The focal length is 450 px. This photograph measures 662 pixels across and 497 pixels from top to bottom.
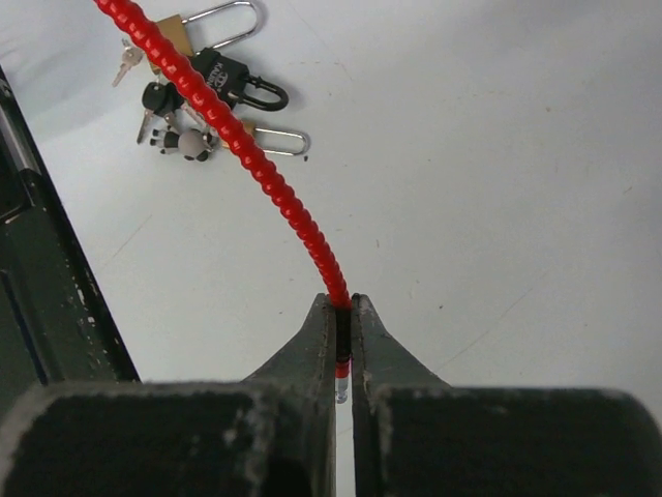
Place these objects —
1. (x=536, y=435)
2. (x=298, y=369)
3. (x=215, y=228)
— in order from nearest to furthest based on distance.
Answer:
(x=536, y=435) → (x=298, y=369) → (x=215, y=228)

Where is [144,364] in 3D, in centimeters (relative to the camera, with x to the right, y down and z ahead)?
(-16.5, 10.3, 39.8)

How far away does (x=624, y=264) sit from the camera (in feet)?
1.254

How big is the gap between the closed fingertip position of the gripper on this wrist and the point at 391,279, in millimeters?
253

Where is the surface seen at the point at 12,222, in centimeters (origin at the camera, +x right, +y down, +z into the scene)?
(-30.8, -2.5, 43.9)

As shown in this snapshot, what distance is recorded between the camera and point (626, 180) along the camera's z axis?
400 millimetres

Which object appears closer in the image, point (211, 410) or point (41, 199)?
point (211, 410)

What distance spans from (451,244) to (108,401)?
386mm

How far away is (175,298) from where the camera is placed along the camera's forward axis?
41.0cm

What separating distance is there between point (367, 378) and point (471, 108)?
1.340 ft

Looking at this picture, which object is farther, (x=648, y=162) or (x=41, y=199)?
(x=41, y=199)

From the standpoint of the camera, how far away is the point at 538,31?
1.459 ft

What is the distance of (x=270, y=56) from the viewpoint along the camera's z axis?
0.463 metres

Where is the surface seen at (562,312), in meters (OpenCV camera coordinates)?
(0.201, 0.055, 0.377)

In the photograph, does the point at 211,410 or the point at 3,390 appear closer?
the point at 211,410

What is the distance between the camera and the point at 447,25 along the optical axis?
0.455 meters

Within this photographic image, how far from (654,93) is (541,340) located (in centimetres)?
27.0

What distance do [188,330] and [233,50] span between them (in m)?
0.290

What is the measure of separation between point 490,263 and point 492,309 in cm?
4.1

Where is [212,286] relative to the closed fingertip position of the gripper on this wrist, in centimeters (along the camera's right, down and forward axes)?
(-11.3, 1.7, 26.1)

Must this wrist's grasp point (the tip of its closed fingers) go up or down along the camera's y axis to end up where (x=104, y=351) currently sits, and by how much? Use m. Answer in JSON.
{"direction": "down", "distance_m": 0.074}

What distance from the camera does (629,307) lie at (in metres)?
0.373

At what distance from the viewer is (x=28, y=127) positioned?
47.5 centimetres

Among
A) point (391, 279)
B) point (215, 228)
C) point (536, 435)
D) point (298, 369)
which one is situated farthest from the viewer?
point (215, 228)

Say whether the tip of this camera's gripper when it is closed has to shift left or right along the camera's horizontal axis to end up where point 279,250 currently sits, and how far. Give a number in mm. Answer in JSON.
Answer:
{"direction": "left", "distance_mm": 52}

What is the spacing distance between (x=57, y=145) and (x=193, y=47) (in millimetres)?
172

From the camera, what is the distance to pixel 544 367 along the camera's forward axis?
1.207ft
